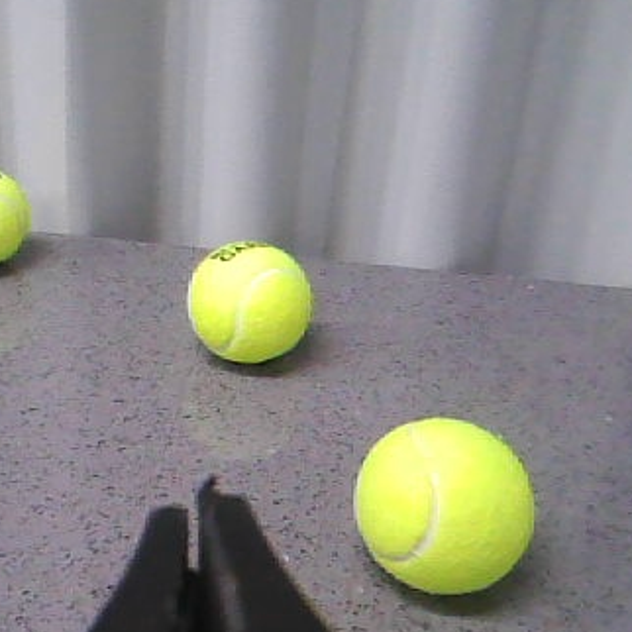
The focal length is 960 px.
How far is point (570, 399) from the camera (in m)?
0.514
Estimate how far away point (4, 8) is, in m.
0.640
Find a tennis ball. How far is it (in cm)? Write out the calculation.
Pixel: (444, 497)
Edges: (354, 506), (532, 506)
Size in pixels = 532 - 354 = 178 px
Physical size ~ 6.6 cm
Depth = focal length * physical size / size in pixels = 960 * 6.6 / 178 = 35.6 cm
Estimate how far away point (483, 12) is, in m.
0.591
